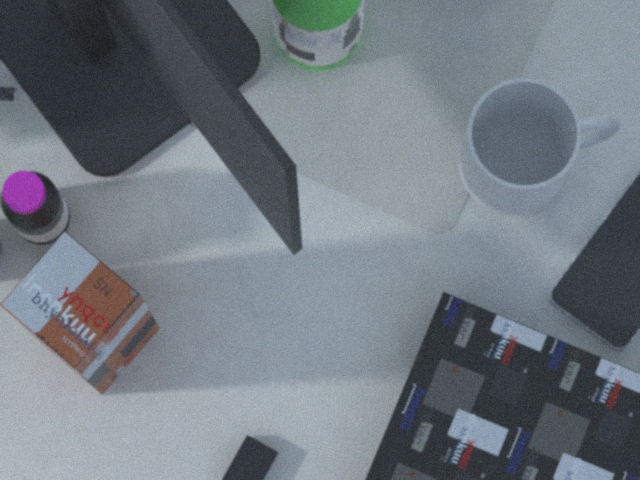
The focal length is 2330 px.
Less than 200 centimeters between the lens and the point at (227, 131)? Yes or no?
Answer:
Yes.
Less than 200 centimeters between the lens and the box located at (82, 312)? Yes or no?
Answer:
Yes.
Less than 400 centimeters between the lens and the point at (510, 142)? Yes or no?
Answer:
Yes.
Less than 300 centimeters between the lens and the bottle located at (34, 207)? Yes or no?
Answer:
Yes.
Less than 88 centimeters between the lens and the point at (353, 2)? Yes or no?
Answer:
No.
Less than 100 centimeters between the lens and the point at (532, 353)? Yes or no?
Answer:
No.
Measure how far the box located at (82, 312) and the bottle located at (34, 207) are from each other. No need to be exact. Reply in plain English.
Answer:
~13 centimeters
